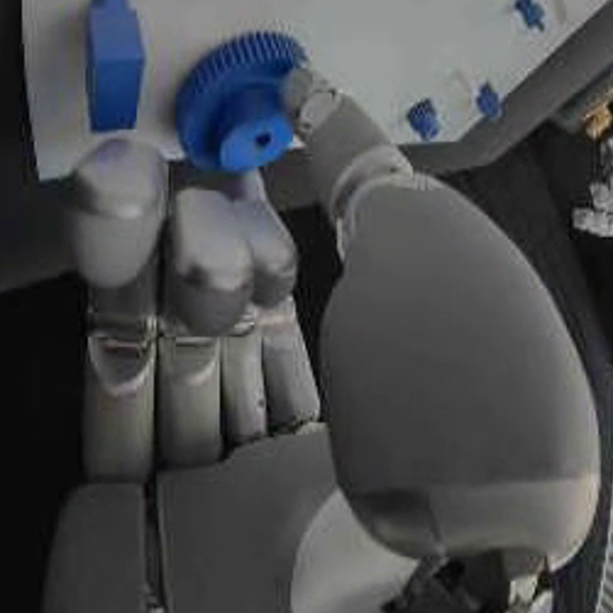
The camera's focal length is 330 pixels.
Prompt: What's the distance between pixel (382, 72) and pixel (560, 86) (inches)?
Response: 18.2 in

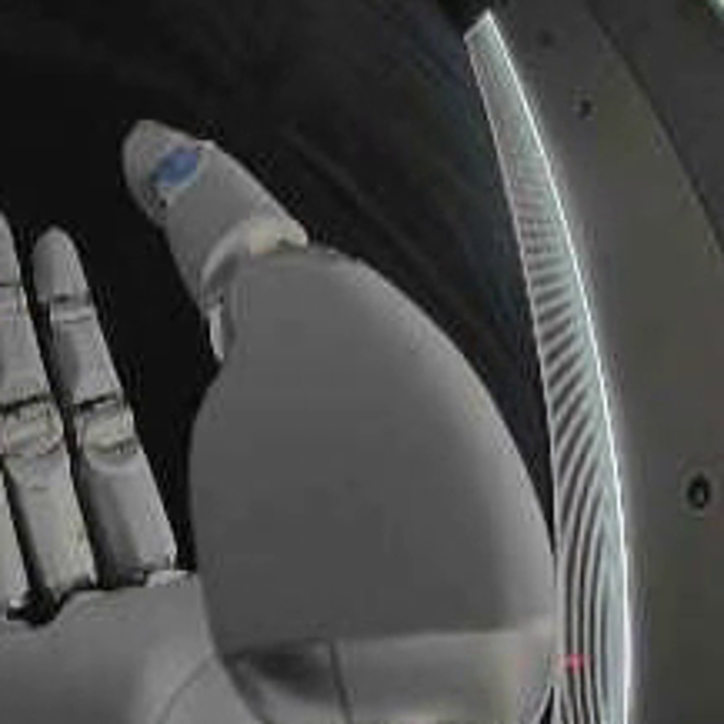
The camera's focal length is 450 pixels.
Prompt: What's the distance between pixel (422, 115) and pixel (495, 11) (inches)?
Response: 60.9 in

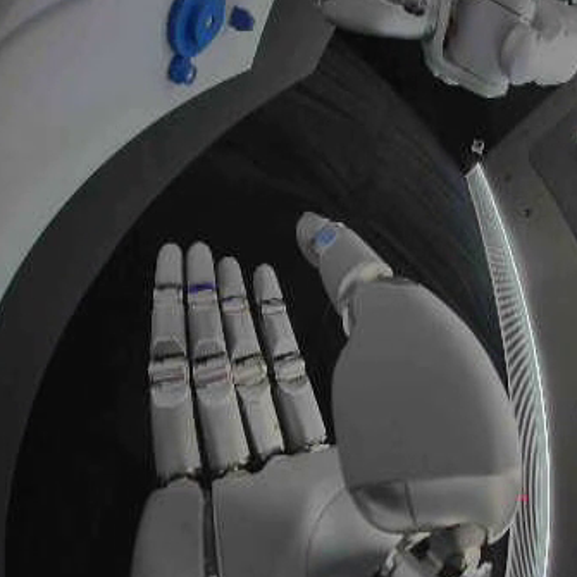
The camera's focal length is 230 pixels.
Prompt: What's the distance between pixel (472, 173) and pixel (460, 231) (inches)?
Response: 53.9 in

